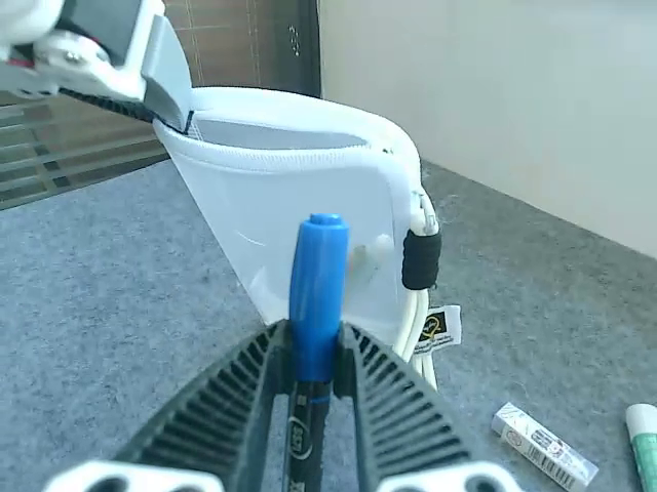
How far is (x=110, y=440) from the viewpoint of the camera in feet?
0.96

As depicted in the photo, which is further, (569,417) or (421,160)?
(421,160)

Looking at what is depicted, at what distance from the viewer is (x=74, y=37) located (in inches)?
5.49

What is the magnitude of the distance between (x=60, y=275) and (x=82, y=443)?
0.630 ft

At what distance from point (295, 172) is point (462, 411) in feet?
0.67

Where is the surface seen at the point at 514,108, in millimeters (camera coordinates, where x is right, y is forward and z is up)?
(186, 498, 148)

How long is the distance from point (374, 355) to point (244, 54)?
67.0 cm

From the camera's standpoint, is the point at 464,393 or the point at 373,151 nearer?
the point at 373,151

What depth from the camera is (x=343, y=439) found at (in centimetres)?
28.9

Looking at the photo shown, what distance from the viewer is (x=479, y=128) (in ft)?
1.78

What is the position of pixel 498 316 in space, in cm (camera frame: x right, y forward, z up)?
(13.0, 38.3, -5.8)

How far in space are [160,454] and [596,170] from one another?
483 millimetres

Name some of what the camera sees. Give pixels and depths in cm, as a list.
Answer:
- blue-capped black marker (313, 277): 11.9 cm

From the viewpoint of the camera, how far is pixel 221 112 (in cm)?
22.7

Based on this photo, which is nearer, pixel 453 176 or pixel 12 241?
pixel 12 241

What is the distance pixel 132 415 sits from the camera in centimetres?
30.5

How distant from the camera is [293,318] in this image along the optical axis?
12.4 cm

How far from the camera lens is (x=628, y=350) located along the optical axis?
13.81 inches
